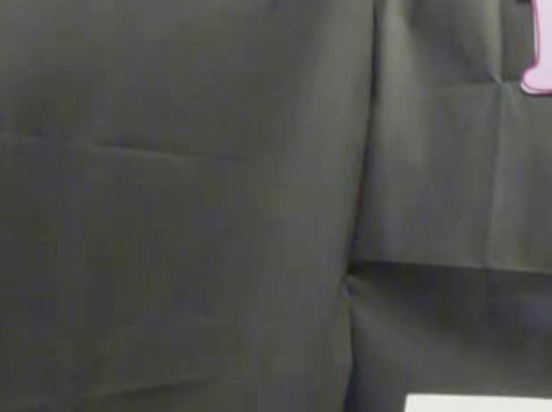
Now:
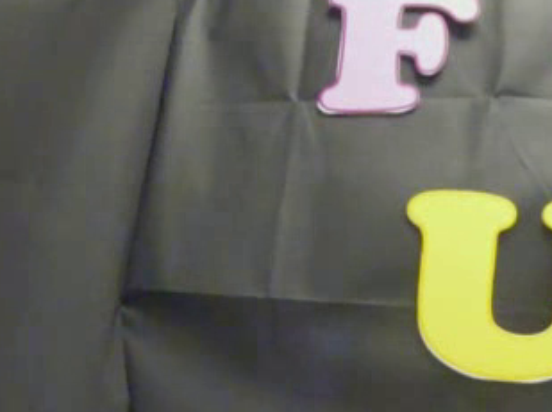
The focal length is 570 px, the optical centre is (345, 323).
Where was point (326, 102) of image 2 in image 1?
[528, 82]
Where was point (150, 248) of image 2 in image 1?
[374, 222]
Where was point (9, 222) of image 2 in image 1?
[242, 202]
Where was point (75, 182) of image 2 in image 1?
[300, 165]
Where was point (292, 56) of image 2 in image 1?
[490, 39]
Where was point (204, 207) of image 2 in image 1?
[424, 185]
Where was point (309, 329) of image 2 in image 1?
[525, 299]
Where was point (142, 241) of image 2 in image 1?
[365, 216]
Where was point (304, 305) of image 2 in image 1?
[520, 277]
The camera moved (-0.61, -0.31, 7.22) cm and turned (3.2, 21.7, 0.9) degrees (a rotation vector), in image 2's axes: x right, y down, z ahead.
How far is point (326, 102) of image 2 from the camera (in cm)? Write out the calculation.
Match in image 1: (528, 82)
Lens distortion: too large to triangulate
Estimated depth ≈ 104.5 cm
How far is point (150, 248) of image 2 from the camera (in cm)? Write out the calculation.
Match in image 1: (374, 222)
Lens distortion: too large to triangulate
Estimated depth ≈ 110.2 cm
